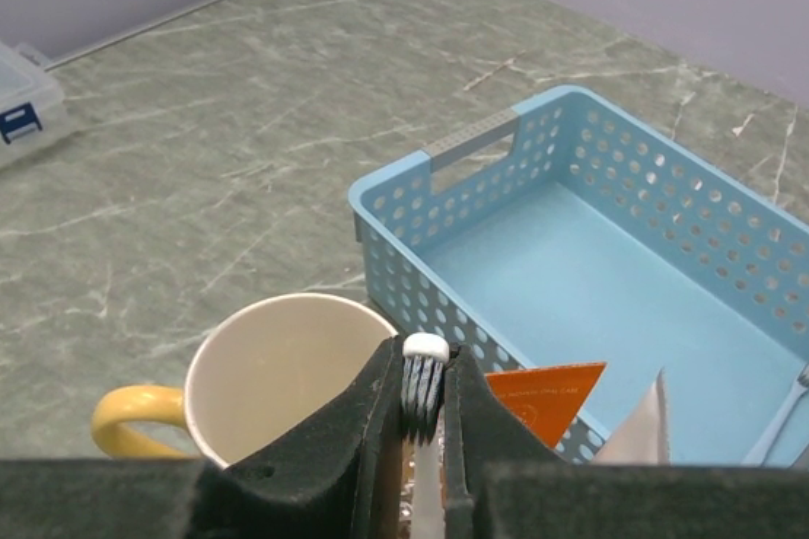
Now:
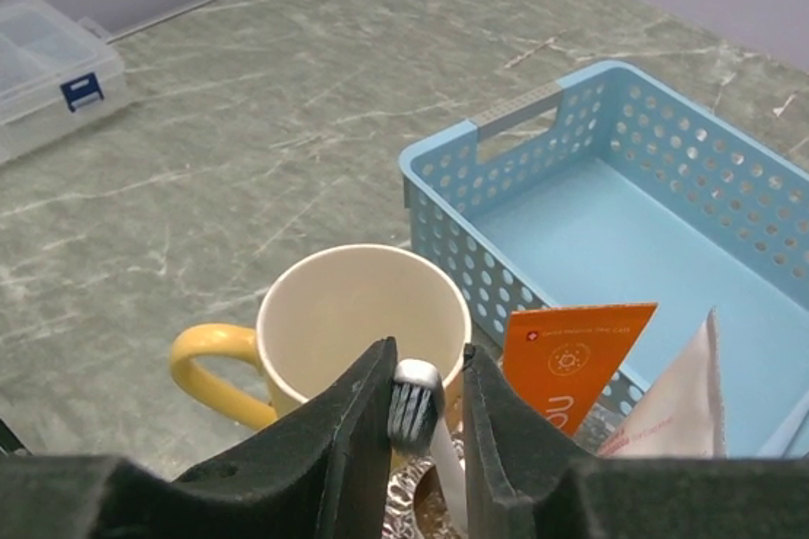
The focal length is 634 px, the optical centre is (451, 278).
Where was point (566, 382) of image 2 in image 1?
hidden
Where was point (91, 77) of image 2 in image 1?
[27, 108]
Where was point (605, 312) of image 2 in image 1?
[551, 374]
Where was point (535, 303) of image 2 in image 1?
[490, 344]
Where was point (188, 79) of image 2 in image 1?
[135, 106]
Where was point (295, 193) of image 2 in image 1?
[245, 225]
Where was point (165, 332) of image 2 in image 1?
[104, 379]
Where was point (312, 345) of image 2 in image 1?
[251, 401]
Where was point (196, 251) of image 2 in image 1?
[139, 290]
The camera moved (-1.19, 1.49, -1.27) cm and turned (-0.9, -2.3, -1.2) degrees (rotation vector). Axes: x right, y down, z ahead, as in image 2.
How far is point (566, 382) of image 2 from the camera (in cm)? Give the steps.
Match in image 1: hidden, so can't triangulate
Depth ≈ 20.9 cm
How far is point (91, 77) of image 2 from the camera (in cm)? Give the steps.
Match in image 1: (27, 108)
Lens distortion: small
With the camera's turn undone = (27, 108) rotated by (0.9, 2.3, 1.2) degrees = (65, 93)
Parallax in x = 65 - 91 = -26 px
Pixels from centre = 65 - 451 = -386 px
Depth = (focal length · move right - pixels from centre · move ahead) / parallax = (634 · (-1.19) - (-386) · (-1.27)) / (-26) = (-754.46 - 490.22) / (-26) = -1244.68 / (-26) = 47.9 cm
